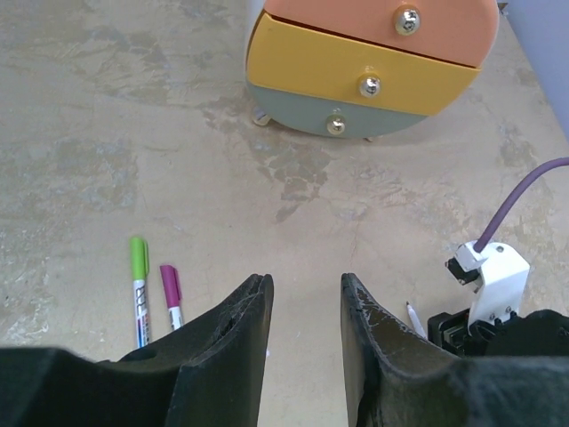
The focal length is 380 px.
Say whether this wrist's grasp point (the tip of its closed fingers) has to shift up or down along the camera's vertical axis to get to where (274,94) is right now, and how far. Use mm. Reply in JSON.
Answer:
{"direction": "up", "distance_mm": 146}

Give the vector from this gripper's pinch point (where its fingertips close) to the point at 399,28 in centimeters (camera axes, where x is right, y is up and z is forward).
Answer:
(8.5, 17.5, 15.4)

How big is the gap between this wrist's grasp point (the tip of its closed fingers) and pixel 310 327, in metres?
0.28

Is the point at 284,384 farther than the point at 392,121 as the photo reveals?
No

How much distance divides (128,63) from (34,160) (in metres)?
0.15

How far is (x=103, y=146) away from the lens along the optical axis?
1.368 ft

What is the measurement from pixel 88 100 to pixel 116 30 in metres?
0.10

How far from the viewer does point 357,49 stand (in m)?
0.33

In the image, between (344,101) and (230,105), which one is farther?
(230,105)

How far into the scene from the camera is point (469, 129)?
22.79 inches

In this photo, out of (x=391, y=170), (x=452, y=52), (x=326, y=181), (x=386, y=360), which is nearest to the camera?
(x=386, y=360)

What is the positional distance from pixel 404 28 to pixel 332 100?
0.12 meters

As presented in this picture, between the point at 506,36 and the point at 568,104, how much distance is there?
17.5cm

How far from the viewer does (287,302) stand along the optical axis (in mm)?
410

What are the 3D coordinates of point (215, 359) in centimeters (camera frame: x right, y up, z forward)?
(-1.3, -2.7, 7.2)

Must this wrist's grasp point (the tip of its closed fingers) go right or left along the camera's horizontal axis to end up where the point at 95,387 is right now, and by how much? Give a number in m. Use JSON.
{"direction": "left", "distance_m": 0.029}

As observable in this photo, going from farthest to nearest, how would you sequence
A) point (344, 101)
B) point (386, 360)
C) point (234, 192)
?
point (234, 192) > point (344, 101) > point (386, 360)

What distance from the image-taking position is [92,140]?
0.42 metres

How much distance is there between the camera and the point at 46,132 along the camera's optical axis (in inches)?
16.02

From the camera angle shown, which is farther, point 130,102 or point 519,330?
point 130,102

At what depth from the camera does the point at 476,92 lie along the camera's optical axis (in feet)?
2.01

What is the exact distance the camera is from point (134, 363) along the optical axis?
0.07 meters

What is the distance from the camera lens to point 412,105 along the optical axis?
1.331 ft

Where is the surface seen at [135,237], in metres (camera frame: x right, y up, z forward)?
(-0.145, -0.024, 0.392)

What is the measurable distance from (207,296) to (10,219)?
0.618 ft

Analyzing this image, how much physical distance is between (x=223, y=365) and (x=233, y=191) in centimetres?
36.7

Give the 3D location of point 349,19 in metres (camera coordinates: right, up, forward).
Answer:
(0.054, 0.159, 0.310)
